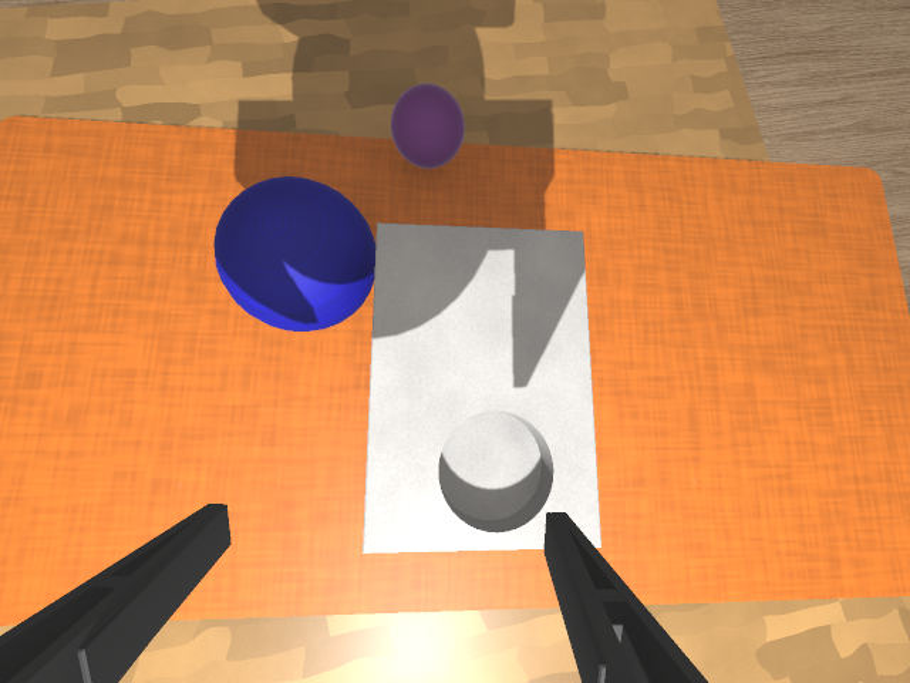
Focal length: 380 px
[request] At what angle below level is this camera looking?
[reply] About 79°.
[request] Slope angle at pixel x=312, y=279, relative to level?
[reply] About 43°.
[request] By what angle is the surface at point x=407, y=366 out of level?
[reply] About 0°.
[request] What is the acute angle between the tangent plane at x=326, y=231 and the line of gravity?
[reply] About 55°.
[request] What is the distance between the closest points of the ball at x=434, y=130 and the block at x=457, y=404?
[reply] About 0.06 meters.
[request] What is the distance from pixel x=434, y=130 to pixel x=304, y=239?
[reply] About 0.09 meters.
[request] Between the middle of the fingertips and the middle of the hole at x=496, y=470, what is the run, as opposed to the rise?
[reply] About 0.03 meters.
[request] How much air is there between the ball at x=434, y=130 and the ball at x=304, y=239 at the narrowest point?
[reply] About 0.05 meters.
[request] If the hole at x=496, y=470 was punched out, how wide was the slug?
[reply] About 0.04 meters.
